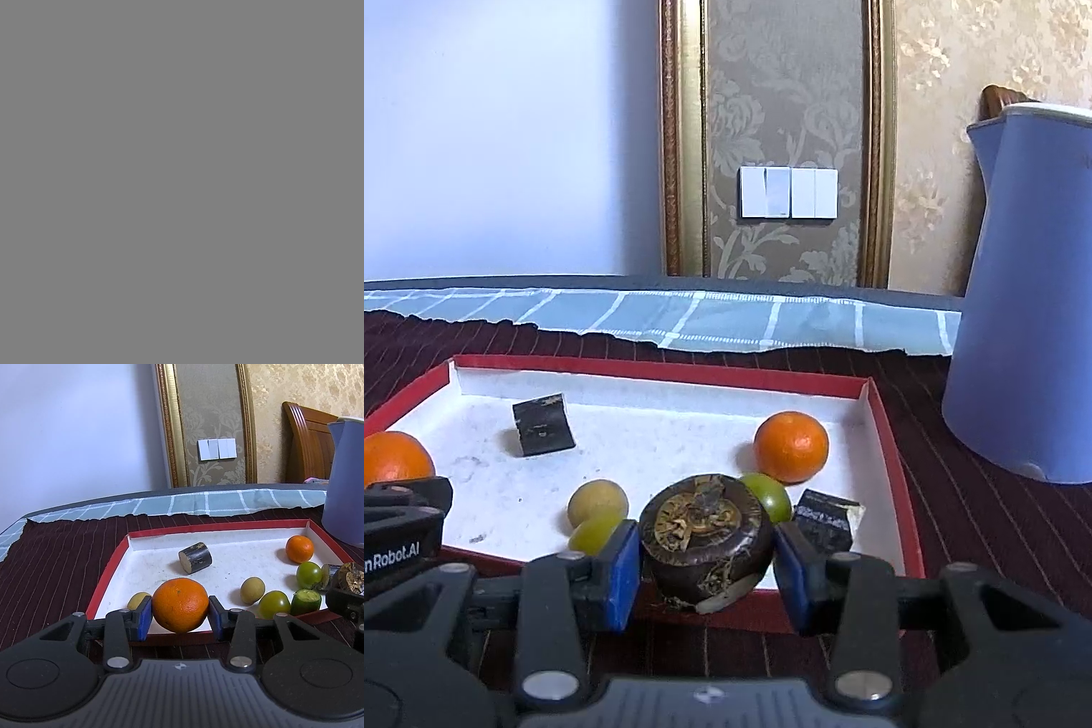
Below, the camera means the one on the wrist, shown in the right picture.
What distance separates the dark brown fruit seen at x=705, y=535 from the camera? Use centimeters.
Relative to the camera, the dark brown fruit seen at x=705, y=535 sits at a depth of 13.1 centimeters.
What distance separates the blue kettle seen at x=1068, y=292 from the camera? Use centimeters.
Relative to the camera, the blue kettle seen at x=1068, y=292 sits at a depth of 25.2 centimeters.
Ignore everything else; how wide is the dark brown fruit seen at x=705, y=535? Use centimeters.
The dark brown fruit seen at x=705, y=535 is roughly 3.2 centimeters across.
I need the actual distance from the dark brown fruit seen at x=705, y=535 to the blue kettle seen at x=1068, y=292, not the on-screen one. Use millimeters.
The 3D distance between the dark brown fruit seen at x=705, y=535 and the blue kettle seen at x=1068, y=292 comes to 260 millimeters.
